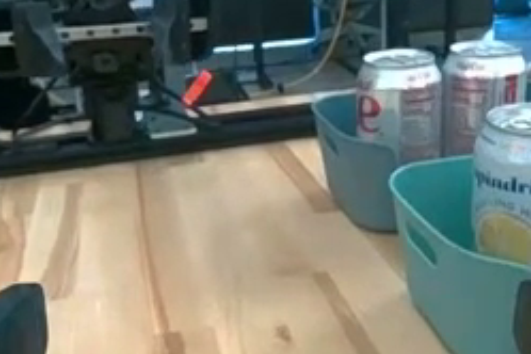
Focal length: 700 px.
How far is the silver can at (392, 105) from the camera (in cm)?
52.3
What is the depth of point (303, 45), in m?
4.085
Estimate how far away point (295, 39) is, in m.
4.057
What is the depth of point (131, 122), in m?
0.751
